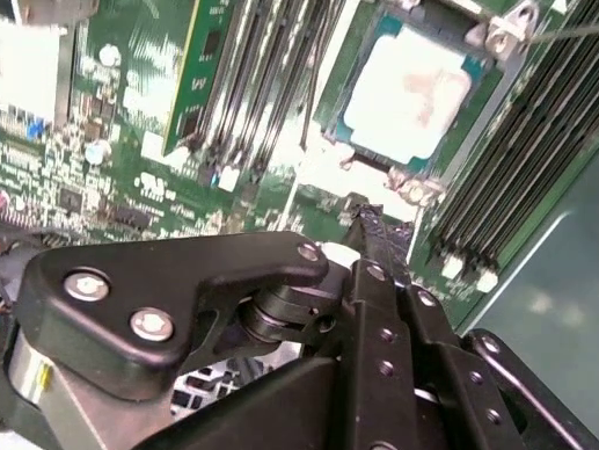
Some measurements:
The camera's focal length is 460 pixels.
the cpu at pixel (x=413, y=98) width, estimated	4.3 centimeters
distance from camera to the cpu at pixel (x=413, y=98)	18.9 centimeters
